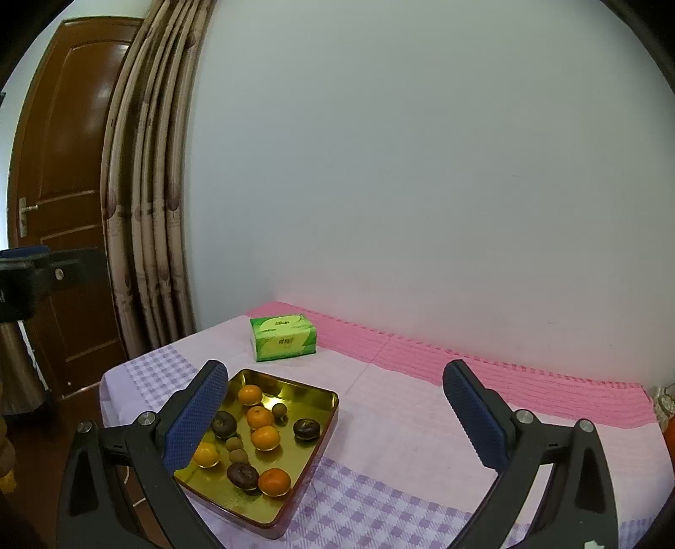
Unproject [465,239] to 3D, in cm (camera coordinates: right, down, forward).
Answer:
(28.0, -10.3, 50.5)

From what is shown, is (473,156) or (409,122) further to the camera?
(409,122)

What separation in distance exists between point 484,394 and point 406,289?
21.45 inches

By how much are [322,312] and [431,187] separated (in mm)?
455

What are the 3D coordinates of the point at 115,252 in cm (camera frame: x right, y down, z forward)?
(-97.2, -15.5, 83.5)

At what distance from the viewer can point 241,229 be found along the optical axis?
0.87 metres

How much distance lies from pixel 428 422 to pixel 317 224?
0.55 metres

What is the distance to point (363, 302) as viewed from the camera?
67.9cm

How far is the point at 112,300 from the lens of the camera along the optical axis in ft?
2.85

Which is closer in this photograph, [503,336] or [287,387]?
[287,387]

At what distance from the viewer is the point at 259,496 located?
22.8 centimetres

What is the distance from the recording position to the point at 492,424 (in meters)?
0.06

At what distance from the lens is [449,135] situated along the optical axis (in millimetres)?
460

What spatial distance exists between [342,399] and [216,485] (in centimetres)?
25.8

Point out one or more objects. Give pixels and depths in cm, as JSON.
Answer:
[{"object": "oranges", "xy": [265, 437], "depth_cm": 29.6}, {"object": "tray", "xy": [333, 406], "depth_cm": 34.4}]

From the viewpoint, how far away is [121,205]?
0.82m

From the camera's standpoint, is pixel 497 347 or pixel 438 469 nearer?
pixel 438 469

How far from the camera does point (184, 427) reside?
2.61 inches
